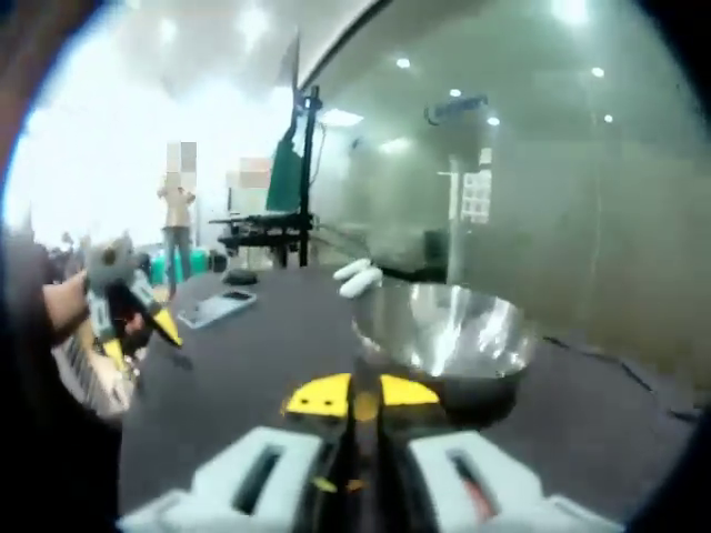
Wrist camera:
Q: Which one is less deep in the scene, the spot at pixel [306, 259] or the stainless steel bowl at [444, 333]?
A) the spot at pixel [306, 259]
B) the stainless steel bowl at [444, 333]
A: B) the stainless steel bowl at [444, 333]
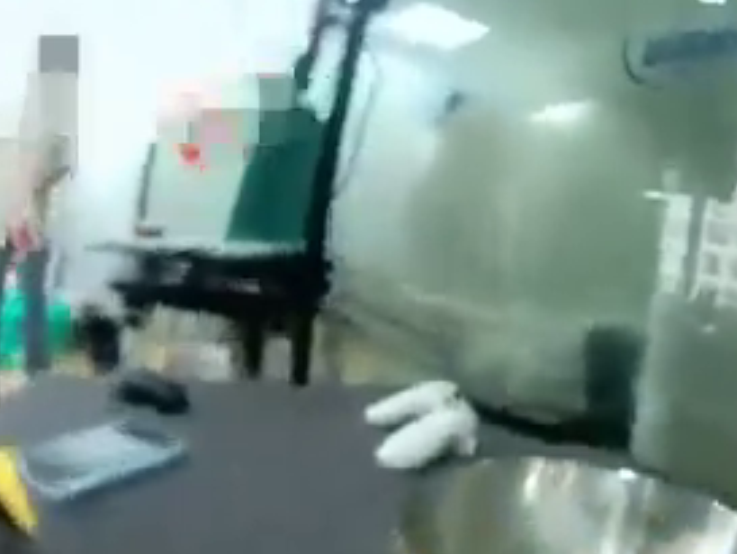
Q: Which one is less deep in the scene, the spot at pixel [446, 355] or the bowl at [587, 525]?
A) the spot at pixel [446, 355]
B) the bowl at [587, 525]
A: B) the bowl at [587, 525]
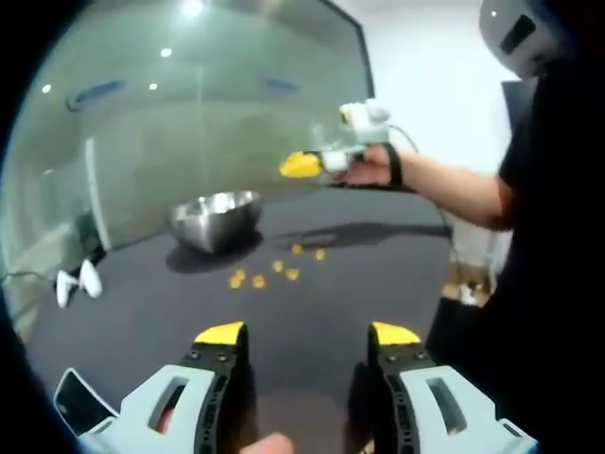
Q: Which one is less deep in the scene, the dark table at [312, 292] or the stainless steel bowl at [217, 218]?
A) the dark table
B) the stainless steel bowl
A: A) the dark table
